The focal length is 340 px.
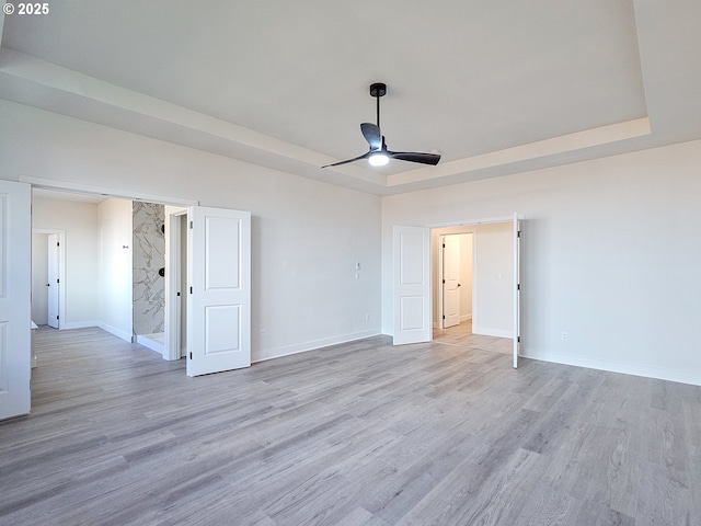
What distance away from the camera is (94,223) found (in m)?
8.29

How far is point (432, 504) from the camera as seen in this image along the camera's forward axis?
206cm

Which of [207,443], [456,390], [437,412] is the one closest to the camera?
[207,443]

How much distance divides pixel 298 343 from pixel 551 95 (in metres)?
4.72

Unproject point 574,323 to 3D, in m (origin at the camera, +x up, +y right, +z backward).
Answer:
(-0.88, 3.25, -4.97)

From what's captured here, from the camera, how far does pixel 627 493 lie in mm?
2158

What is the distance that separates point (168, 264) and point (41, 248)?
582 centimetres

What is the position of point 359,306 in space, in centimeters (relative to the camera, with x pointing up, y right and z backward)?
(-85, 18, -673)

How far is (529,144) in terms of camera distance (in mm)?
4750

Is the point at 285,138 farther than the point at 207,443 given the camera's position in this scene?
Yes

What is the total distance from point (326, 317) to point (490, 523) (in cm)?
441

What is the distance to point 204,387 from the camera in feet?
13.2

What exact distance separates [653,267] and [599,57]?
2.99 meters

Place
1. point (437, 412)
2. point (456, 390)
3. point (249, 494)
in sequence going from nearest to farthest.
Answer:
point (249, 494), point (437, 412), point (456, 390)

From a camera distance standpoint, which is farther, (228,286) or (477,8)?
(228,286)

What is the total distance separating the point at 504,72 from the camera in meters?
3.04

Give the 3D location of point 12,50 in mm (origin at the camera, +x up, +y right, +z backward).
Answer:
(1702, -2714, -2748)

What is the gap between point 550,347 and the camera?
518cm

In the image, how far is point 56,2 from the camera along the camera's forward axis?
2.25m

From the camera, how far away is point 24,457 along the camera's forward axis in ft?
8.30

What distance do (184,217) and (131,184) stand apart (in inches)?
64.3

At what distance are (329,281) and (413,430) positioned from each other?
11.5ft
